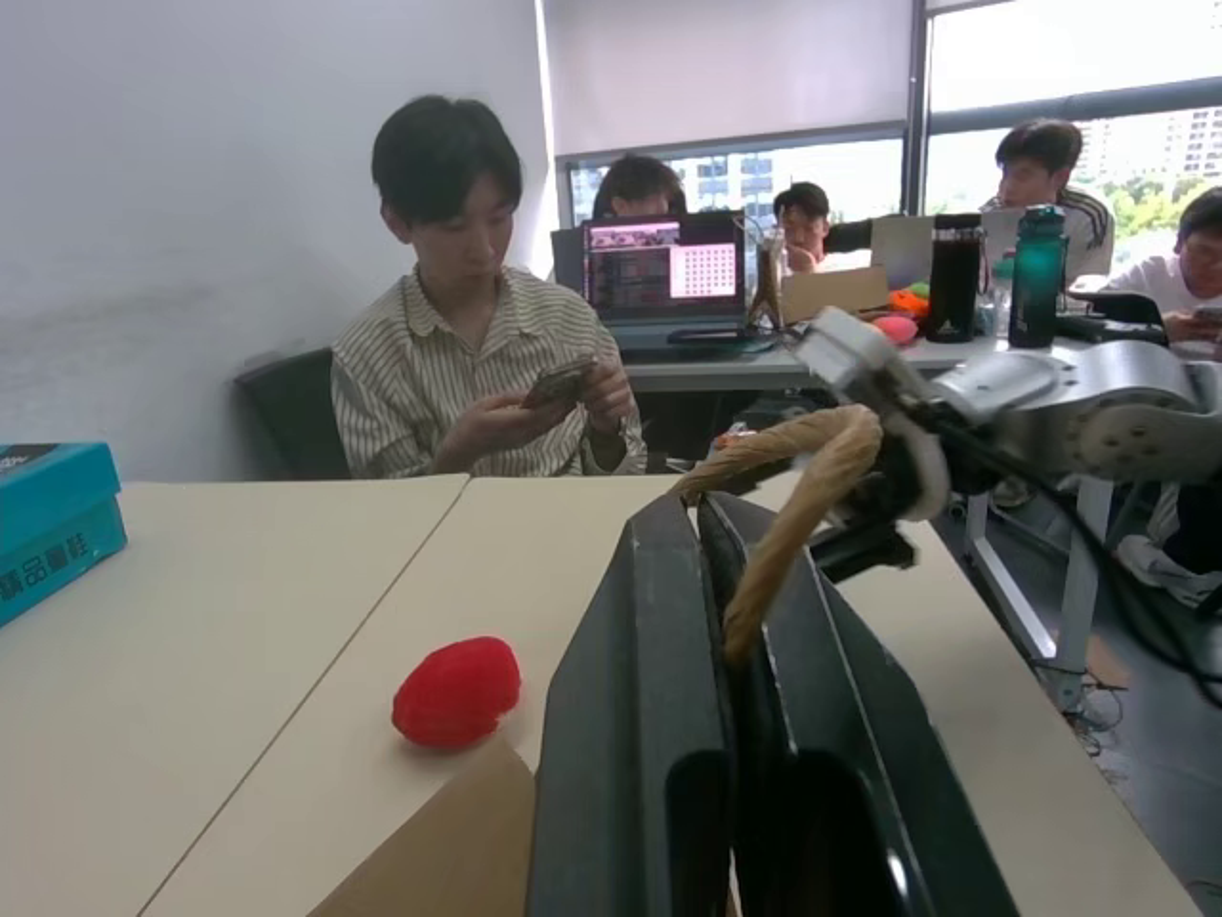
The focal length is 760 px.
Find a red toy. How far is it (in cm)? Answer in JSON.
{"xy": [455, 692], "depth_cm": 41.2}
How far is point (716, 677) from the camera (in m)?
0.061
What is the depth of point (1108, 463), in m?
0.365
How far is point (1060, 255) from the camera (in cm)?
111.4
